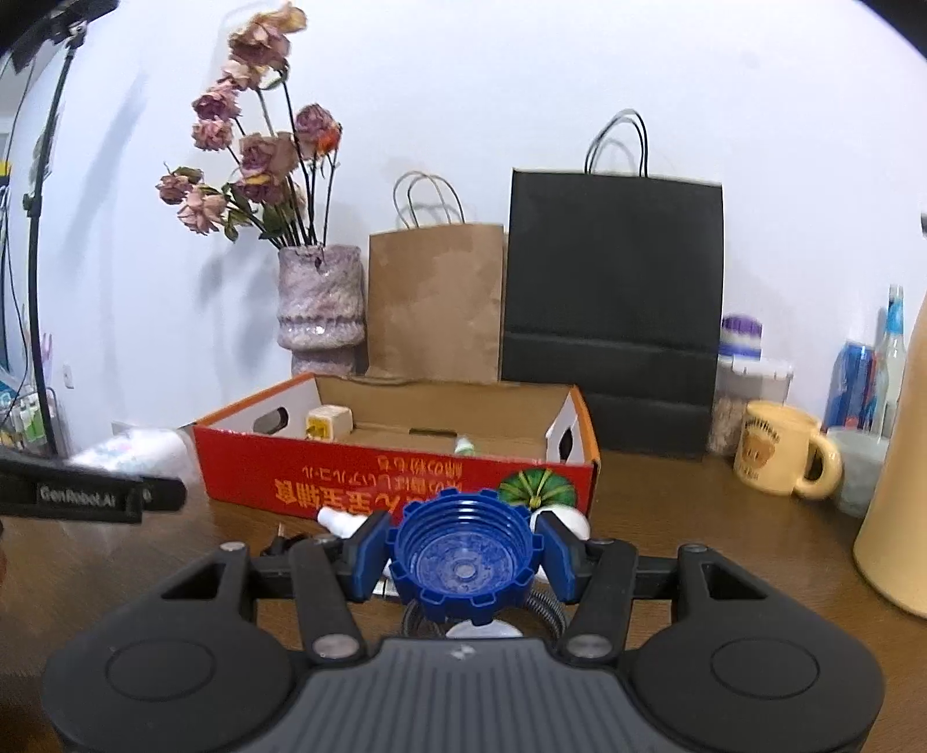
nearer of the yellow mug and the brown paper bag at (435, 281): the yellow mug
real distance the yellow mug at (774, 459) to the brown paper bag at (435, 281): 0.464 m
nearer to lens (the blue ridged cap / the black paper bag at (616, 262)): the blue ridged cap
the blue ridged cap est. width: 0.044 m
